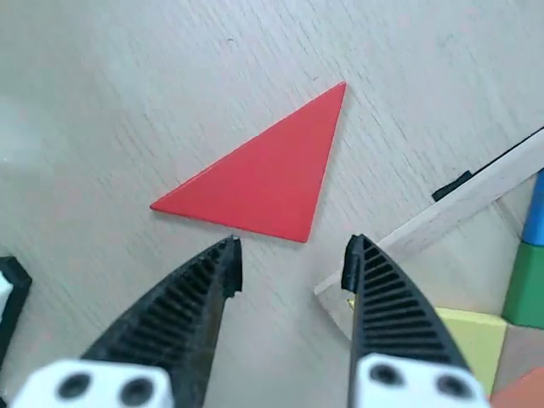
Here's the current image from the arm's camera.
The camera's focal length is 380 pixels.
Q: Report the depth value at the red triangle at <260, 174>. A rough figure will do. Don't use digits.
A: Seventeen centimetres.
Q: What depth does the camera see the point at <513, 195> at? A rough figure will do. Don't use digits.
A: Sixteen centimetres.
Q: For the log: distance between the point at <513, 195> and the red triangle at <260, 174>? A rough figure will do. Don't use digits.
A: Eleven centimetres.
